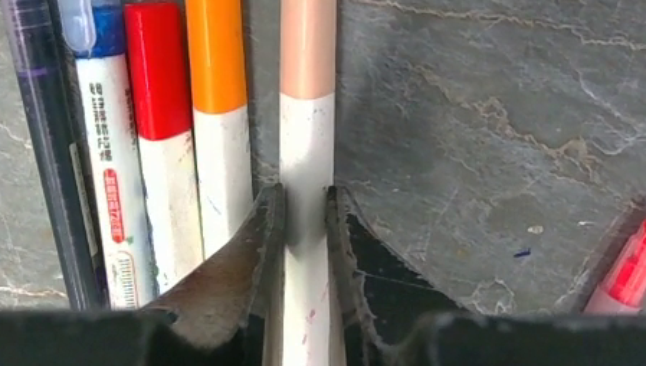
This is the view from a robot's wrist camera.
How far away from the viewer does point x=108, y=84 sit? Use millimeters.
137 mm
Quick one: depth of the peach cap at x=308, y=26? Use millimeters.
132 mm
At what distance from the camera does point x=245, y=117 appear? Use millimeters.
146 mm
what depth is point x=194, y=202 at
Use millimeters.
152 mm
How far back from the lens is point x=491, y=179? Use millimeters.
155 mm
